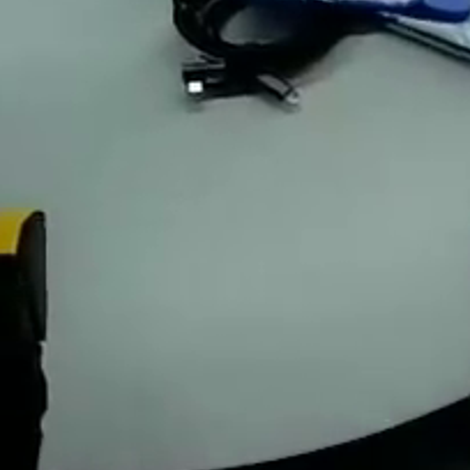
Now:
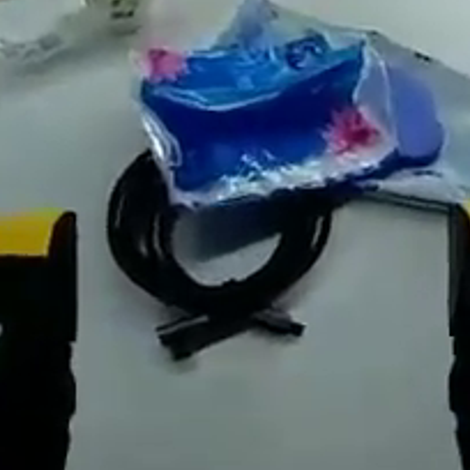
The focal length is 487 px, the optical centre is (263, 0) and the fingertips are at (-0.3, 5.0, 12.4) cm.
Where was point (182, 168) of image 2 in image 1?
out of view
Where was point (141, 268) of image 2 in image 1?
[189, 24]
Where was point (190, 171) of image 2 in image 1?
out of view
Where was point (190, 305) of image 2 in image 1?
[215, 52]
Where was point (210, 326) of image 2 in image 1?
[225, 76]
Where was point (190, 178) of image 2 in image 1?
out of view
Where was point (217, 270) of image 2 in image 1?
[246, 39]
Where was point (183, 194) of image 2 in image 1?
out of view
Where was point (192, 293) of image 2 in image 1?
[220, 47]
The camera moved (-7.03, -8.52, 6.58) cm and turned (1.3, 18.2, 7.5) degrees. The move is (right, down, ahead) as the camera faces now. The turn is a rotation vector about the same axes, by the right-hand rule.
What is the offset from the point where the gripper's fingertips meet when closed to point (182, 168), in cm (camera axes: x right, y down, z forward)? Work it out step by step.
In image 1: out of view, so can't triangulate
Depth by eye ~ 21.6 cm
Right of the camera ~ -3.8 cm
Down from the camera ~ 7.9 cm
Offset = (right, down, depth) - fingertips = (-3.8, 7.9, 21.6) - (-0.3, 5.0, 12.4) = (-3.5, 2.9, 9.2) cm
Would closing now pinch that exact spot? no
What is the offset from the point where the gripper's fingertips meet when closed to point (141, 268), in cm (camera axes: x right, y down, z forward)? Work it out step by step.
In image 1: (189, 24)
Lens distortion: too large to triangulate
Depth by eye ~ 18.5 cm
Right of the camera ~ -5.3 cm
Down from the camera ~ 11.7 cm
Offset = (right, down, depth) - fingertips = (-5.3, 11.7, 18.5) - (-0.3, 5.0, 12.4) = (-5.0, 6.7, 6.1) cm
Would closing now pinch that exact spot? no
